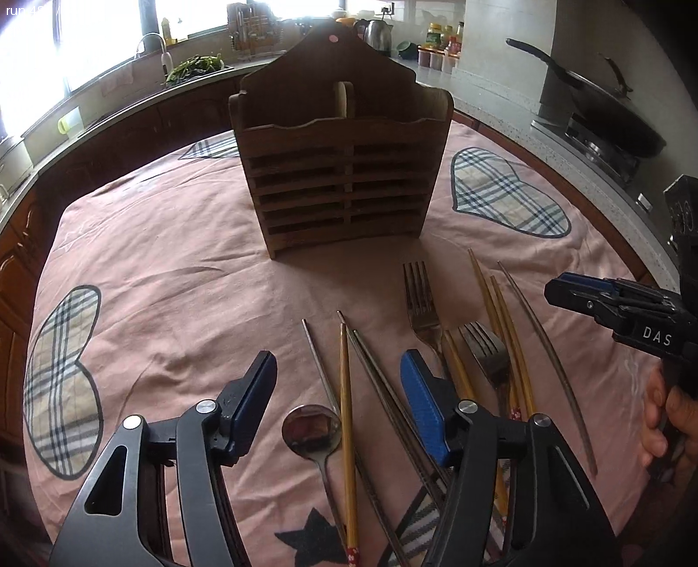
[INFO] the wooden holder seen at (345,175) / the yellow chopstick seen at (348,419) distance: 16.0 cm
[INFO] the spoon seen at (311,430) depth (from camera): 14.3 cm
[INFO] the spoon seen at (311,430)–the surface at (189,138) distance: 128.0 cm
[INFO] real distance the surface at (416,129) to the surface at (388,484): 22.5 cm
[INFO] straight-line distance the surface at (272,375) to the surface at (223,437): 4.1 cm
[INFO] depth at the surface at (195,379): 15.9 cm
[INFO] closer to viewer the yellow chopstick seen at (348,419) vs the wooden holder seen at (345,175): the yellow chopstick
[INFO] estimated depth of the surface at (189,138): 95.0 cm
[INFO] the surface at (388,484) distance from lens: 12.4 cm
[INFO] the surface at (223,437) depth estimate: 6.5 cm
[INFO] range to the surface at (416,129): 15.5 cm
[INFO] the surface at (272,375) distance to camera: 10.5 cm
